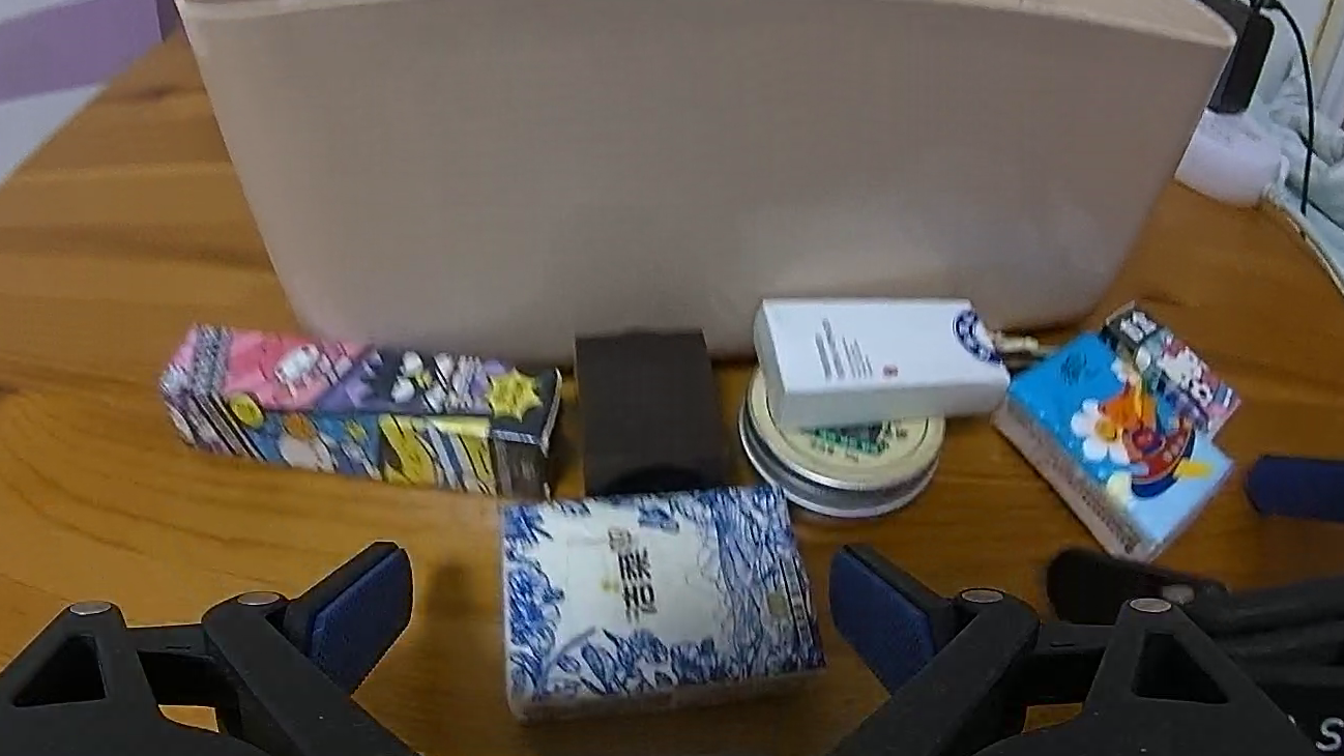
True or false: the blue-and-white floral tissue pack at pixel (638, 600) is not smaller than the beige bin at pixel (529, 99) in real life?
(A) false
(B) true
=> A
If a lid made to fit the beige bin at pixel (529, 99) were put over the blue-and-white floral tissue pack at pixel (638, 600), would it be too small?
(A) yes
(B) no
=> B
